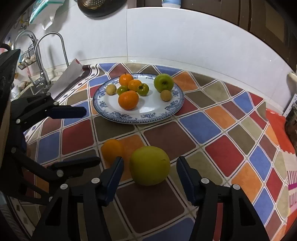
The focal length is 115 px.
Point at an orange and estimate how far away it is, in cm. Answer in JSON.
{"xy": [112, 150], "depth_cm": 14.1}
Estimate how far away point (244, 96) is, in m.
0.27
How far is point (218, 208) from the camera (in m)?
0.11
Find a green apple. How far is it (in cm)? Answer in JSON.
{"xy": [163, 82], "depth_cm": 25.3}
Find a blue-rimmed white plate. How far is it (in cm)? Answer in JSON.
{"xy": [157, 109], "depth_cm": 22.7}
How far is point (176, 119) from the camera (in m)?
0.22
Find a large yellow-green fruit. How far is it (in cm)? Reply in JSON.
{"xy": [149, 165], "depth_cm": 11.5}
